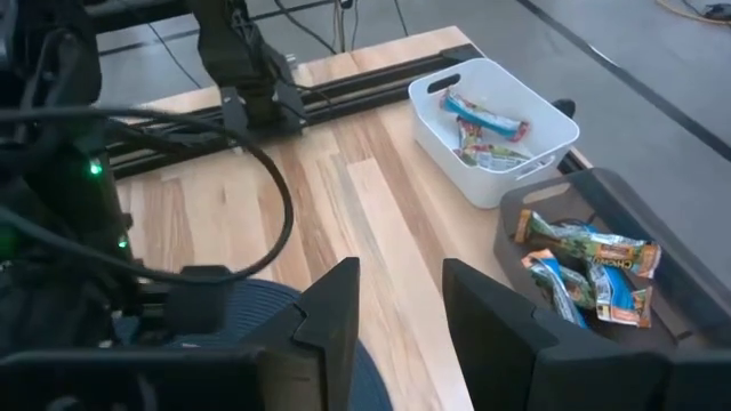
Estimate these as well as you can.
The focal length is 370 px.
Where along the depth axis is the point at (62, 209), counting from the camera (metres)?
0.221m
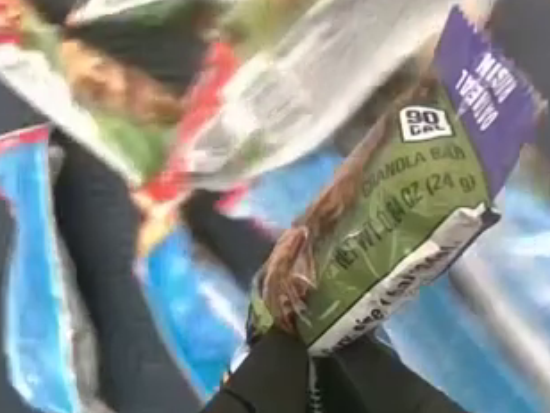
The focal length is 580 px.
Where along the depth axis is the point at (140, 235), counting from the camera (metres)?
0.224m
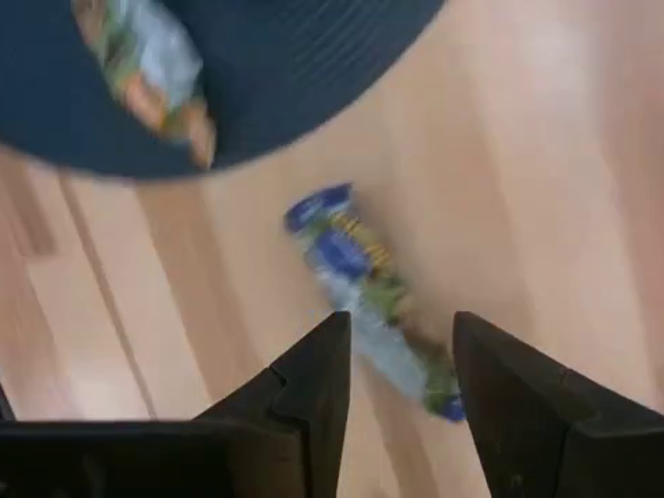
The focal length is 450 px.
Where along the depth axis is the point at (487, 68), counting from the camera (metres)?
0.185m
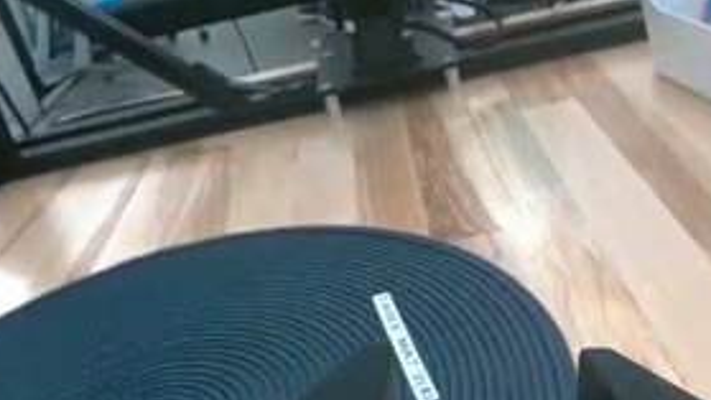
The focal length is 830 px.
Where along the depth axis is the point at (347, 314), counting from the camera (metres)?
0.425m
